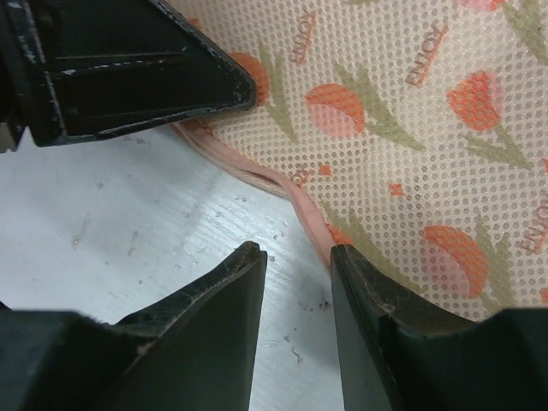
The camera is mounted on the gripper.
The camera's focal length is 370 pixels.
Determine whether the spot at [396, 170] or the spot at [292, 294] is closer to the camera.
The spot at [396, 170]
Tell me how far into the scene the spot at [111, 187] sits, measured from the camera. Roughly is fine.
21 cm
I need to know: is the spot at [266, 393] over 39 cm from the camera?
No
